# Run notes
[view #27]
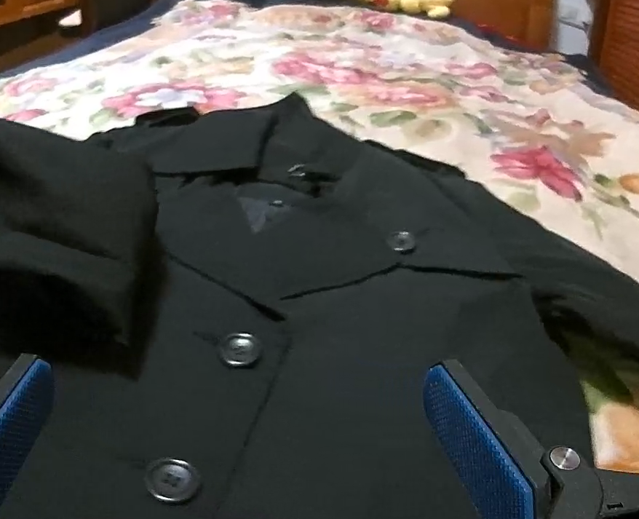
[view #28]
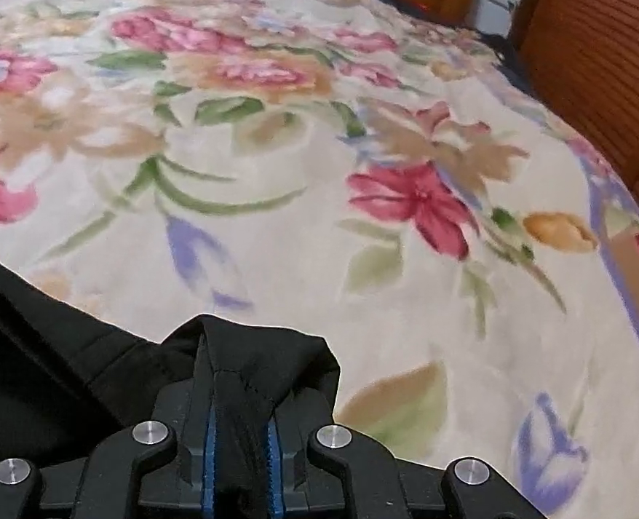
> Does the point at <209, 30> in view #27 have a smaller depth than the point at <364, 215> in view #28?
No.
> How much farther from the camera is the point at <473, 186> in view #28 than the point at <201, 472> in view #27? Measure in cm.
30.5 cm.
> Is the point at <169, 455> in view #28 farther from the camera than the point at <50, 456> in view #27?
No.
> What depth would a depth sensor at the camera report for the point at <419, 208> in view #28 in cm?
41.6 cm.
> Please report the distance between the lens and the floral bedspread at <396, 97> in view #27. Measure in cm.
72.3 cm.
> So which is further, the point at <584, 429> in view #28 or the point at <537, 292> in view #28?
The point at <537, 292> in view #28.
